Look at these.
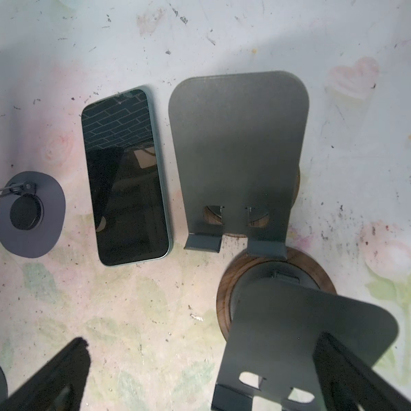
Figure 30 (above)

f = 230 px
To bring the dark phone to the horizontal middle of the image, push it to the right.
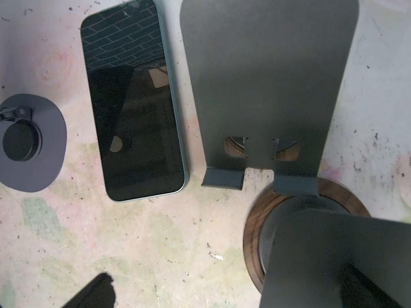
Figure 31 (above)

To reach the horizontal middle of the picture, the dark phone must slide right.
